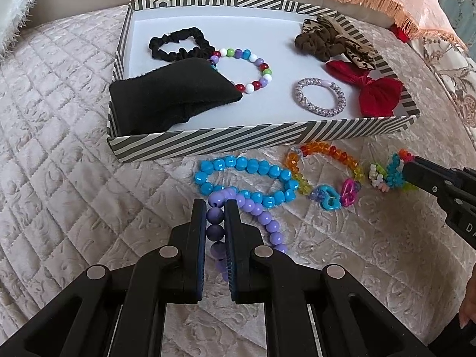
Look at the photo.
Q: Measure the width of the black cloth at (155, 101) from the image. (Unit: mm)
A: 47 millimeters.
Q: what is distance of the black cloth at (155, 101) to the camera
(Unit: mm)
A: 157 millimeters.
